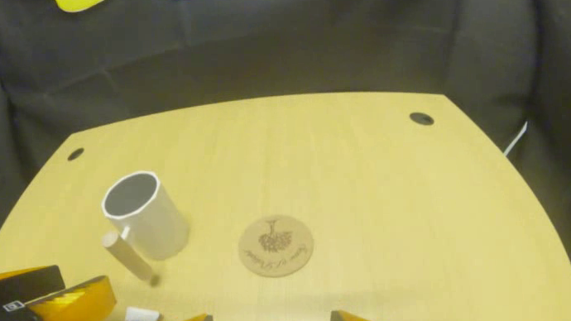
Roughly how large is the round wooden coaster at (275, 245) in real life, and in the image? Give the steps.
Physical size ≈ 9.7 cm
Edge pixels: (238, 246), (313, 246)
Apparent size = 313 - 238 = 75 px
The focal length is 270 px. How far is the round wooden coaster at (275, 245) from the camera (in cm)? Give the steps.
Depth = focal length * physical size / apparent size = 270 * 9.7 / 75 = 34.9 cm
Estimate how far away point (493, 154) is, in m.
0.41
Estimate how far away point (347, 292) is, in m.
0.28
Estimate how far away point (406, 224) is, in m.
0.34
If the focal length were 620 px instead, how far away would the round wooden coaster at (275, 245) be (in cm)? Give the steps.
Depth = focal length * physical size / apparent size = 620 * 9.7 / 75 = 80.2 cm
